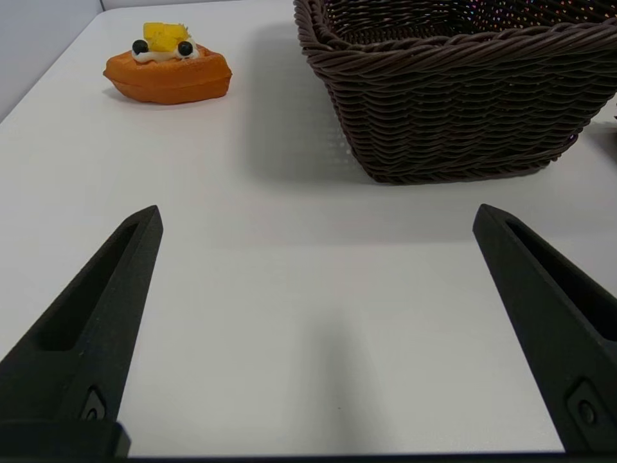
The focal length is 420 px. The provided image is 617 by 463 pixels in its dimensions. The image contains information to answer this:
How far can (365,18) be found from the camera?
17.11 inches

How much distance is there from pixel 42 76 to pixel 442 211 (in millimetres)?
432

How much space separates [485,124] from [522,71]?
0.123 feet

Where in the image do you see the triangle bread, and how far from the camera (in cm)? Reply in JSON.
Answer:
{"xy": [166, 67], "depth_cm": 34.6}

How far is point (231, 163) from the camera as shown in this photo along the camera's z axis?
30.9cm

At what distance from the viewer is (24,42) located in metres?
0.406

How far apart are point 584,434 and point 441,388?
111 mm

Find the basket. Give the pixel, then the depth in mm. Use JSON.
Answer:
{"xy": [472, 123], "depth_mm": 236}

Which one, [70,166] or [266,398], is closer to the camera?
[266,398]

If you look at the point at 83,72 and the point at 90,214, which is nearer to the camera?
the point at 90,214

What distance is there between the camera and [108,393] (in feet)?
0.255

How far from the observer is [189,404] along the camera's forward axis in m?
0.180

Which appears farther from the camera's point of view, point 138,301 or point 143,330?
point 143,330

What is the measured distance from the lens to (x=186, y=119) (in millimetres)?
357

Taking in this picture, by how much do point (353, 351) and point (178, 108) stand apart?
0.278m

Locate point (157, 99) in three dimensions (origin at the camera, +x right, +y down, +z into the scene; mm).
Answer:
(-137, -119, 370)

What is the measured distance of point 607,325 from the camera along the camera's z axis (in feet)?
0.265

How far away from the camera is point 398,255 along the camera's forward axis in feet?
0.785

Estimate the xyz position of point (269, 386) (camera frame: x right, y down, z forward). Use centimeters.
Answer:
(-1.8, 7.0, 18.5)
